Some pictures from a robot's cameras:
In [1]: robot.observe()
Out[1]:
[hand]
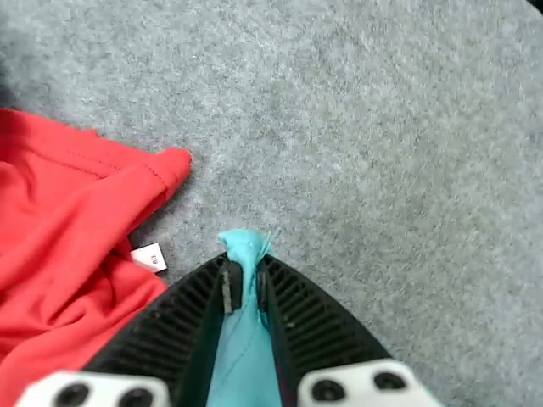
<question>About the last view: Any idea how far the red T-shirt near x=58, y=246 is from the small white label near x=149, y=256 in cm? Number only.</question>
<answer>4.0</answer>
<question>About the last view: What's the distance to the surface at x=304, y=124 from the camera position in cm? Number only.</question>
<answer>21.6</answer>
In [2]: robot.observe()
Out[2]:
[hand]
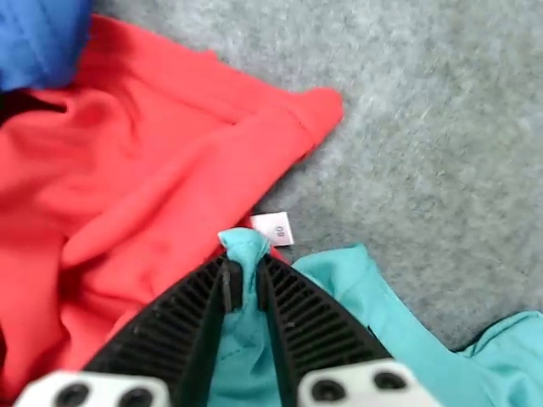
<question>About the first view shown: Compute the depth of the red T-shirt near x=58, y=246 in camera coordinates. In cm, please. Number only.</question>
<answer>17.1</answer>
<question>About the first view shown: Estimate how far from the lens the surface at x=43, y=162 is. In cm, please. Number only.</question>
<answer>18.4</answer>
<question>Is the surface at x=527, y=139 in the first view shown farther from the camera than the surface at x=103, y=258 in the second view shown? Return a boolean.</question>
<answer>true</answer>
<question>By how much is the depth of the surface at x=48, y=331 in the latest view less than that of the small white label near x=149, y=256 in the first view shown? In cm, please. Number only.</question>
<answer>4.7</answer>
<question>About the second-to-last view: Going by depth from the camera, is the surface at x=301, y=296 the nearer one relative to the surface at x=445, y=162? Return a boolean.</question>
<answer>true</answer>
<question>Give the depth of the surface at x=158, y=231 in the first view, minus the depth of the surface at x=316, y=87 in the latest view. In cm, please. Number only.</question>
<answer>4.9</answer>
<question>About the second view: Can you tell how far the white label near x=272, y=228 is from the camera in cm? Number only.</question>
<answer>16.4</answer>
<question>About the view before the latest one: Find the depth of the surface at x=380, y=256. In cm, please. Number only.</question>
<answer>21.6</answer>
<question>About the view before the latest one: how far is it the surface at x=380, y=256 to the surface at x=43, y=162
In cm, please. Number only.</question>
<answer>18.1</answer>
